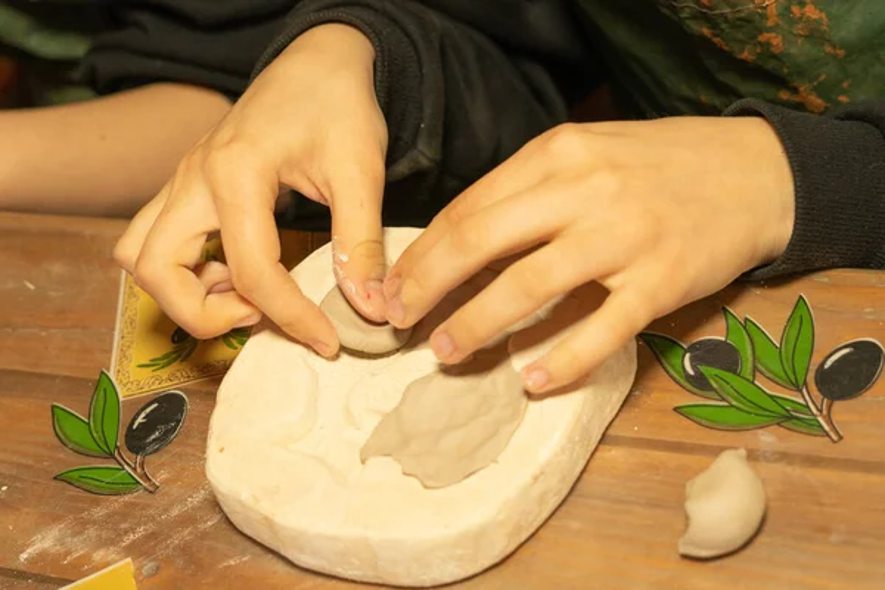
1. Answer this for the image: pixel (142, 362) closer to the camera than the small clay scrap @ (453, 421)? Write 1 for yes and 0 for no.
0
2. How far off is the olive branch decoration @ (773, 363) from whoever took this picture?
That's 478 mm.
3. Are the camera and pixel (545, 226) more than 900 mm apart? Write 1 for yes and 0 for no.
0
